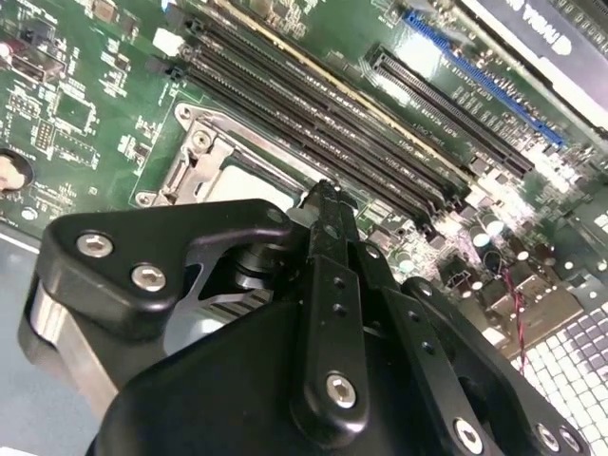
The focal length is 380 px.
distance camera to the surface at (342,101): 16.5 cm.
depth to the surface at (233,424): 5.7 cm.
camera depth of the surface at (143,227): 8.0 cm.
the surface at (368,74) depth value: 16.1 cm.
the surface at (72,441) z distance from camera: 30.3 cm.
